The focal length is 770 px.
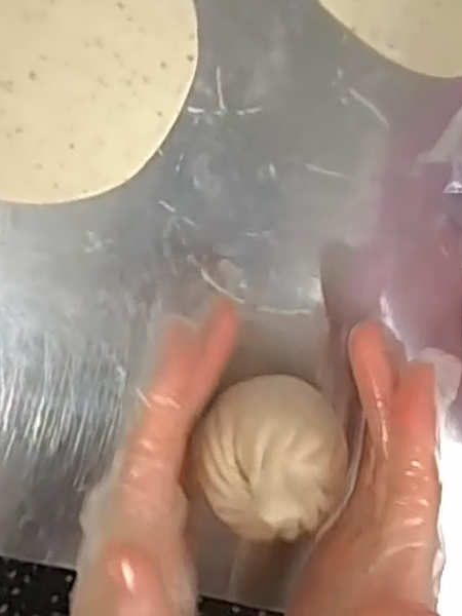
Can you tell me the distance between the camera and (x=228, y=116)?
1.005 ft

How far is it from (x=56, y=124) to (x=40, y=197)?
0.029m

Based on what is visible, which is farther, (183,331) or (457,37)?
(457,37)

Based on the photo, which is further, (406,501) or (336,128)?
(336,128)

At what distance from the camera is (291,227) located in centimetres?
31.6

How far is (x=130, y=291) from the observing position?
1.037 ft

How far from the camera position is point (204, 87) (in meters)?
0.304

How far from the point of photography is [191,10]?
29.7 cm

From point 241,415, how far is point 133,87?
13.3 cm

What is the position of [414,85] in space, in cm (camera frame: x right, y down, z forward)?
(7.6, -9.2, 30.8)

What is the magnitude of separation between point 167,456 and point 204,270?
85 millimetres

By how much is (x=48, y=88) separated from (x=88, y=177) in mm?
37

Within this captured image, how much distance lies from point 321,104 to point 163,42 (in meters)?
0.067

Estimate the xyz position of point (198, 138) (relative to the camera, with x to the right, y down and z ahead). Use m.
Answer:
(-0.013, -0.069, 0.307)

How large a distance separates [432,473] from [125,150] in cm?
16.8

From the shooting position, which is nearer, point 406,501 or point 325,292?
point 406,501

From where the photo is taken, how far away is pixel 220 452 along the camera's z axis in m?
0.283

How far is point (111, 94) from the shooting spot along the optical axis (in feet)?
0.981

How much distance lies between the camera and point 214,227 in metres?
0.315

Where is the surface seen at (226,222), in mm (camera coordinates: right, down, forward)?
(-2, -35, 315)

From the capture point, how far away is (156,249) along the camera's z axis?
314 mm
